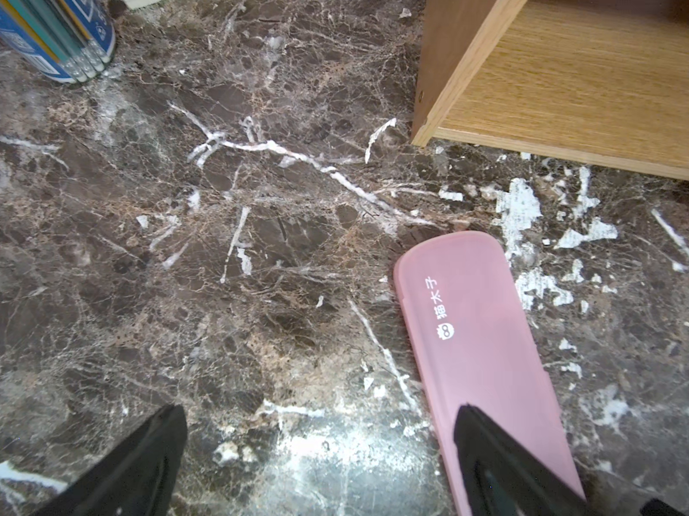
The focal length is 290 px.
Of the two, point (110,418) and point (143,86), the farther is point (143,86).
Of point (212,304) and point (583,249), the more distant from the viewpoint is point (583,249).
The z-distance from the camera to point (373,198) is 8.7 in.
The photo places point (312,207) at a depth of 8.5 in.
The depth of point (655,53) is 9.3 in.
